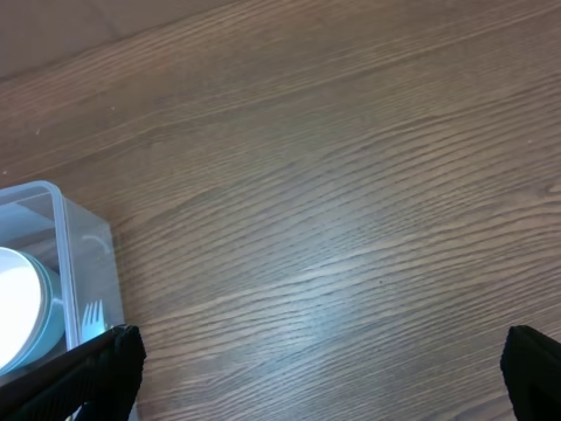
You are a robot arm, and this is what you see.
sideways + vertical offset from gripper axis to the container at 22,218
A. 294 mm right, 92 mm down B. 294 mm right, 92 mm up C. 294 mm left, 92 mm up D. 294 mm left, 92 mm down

D

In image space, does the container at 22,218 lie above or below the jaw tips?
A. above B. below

A

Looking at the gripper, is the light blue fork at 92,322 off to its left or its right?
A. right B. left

B

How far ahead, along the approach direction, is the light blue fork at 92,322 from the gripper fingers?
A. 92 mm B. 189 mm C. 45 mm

B

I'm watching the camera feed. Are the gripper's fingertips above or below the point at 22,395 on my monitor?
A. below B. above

B

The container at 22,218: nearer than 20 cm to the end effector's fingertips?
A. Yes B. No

B

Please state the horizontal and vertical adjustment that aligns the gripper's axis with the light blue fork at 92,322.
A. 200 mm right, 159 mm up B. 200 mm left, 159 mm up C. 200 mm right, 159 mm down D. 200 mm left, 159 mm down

D

